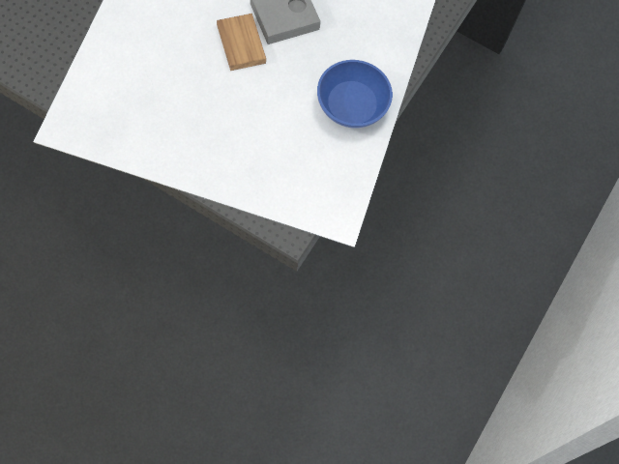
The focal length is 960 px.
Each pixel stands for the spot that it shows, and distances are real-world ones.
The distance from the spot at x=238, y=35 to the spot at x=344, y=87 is 5.2 inches.
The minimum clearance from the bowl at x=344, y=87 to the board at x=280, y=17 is 2.4 inches.
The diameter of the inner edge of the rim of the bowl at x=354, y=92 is 3.0 inches.
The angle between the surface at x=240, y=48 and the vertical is 90°.
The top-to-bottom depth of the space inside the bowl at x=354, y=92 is 0.9 inches.
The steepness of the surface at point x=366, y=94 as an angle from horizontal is 0°.
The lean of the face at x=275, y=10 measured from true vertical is 90°.
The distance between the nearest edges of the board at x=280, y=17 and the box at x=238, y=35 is 0.2 inches.
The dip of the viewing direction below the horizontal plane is 68°.
